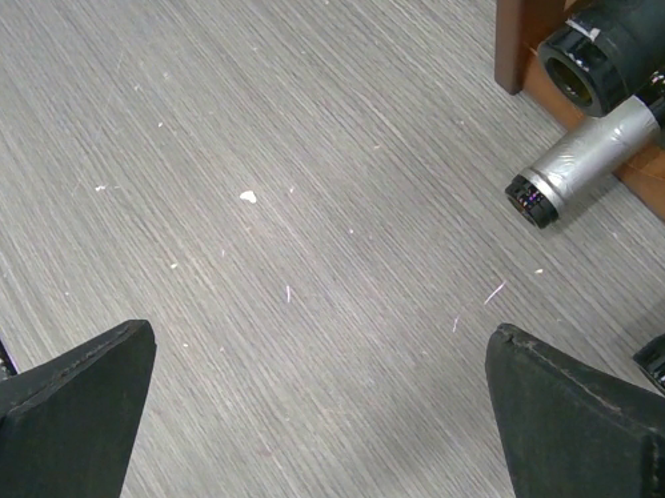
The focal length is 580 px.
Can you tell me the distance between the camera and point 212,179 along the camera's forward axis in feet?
1.177

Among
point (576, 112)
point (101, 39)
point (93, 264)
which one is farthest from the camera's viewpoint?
point (101, 39)

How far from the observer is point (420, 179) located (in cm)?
32.5

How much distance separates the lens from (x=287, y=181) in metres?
0.346

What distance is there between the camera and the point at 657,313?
28.3cm

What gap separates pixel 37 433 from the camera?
0.091m

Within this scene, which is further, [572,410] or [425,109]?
[425,109]

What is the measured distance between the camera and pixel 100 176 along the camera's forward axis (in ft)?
1.248

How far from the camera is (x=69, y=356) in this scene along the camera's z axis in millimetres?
115

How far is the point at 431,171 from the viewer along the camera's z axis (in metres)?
0.325

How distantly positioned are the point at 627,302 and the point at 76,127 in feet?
1.168

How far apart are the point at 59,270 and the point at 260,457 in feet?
0.596

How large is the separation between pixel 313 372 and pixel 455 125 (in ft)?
0.522

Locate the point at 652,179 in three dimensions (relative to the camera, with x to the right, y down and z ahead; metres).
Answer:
(0.149, -0.032, 0.269)

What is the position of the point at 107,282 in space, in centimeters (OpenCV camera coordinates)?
(-14.3, 2.2, 36.4)

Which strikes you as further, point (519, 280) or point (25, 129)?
point (25, 129)

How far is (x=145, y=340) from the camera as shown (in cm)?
14.7

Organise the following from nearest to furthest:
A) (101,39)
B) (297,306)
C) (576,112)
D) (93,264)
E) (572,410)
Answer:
(572,410) < (576,112) < (297,306) < (93,264) < (101,39)

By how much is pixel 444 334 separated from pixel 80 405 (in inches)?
8.92

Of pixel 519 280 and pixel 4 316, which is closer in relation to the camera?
pixel 519 280

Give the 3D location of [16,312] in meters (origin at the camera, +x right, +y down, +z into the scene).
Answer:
(-0.209, 0.042, 0.377)

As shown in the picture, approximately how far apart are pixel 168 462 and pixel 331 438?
0.099 metres

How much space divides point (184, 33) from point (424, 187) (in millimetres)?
195
